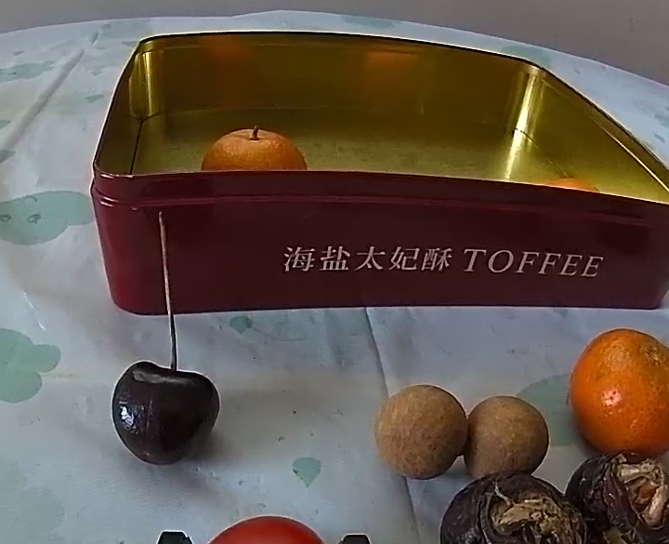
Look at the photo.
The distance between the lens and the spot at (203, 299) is 186 mm.
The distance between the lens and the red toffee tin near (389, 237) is 184 mm.
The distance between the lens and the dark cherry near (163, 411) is 132 mm.
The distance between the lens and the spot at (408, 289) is 198 mm.
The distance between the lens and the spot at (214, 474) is 140 mm.
